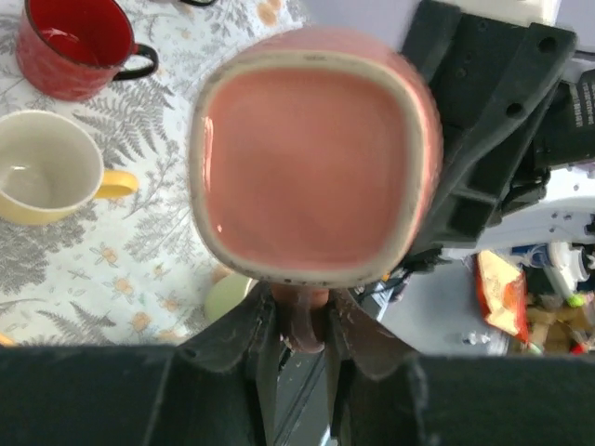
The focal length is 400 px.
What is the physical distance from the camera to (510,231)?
1.657 ft

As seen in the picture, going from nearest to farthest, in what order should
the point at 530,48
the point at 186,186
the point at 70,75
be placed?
the point at 530,48, the point at 70,75, the point at 186,186

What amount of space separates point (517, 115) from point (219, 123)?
0.446 feet

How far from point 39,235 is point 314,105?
15.40 inches

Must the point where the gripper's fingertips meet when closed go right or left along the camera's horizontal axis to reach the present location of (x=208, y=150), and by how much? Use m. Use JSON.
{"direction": "left", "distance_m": 0.020}

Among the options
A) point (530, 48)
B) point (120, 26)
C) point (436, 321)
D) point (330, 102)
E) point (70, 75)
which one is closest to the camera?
point (330, 102)

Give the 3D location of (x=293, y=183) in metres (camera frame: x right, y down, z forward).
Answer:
(-0.001, -0.008, 0.085)

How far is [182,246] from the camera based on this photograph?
1.569ft

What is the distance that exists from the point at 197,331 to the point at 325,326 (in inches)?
15.36

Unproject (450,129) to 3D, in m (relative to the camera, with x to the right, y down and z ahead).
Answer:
(0.073, -0.045, 0.190)

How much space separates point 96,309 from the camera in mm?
402

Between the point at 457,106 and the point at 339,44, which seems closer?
the point at 339,44

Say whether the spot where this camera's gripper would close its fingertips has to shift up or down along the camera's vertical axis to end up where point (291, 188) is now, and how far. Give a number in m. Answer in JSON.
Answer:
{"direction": "up", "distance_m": 0.028}

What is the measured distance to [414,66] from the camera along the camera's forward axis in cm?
18.4

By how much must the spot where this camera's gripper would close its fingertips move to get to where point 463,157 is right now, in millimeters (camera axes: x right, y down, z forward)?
(66, -47, 10)

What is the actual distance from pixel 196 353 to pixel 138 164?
1.416ft

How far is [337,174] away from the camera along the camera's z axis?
8.4 cm

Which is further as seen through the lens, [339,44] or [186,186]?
[186,186]

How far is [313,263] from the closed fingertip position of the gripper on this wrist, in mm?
62

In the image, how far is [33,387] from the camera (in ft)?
0.105

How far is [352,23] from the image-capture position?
0.751 m

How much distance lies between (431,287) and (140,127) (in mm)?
643

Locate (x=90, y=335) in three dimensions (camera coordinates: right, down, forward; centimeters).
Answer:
(-20.3, 11.1, 39.4)

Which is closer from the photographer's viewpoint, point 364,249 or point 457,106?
point 364,249

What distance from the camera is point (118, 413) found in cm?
3.1

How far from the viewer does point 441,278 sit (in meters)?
0.873

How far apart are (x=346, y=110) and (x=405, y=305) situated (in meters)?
0.732
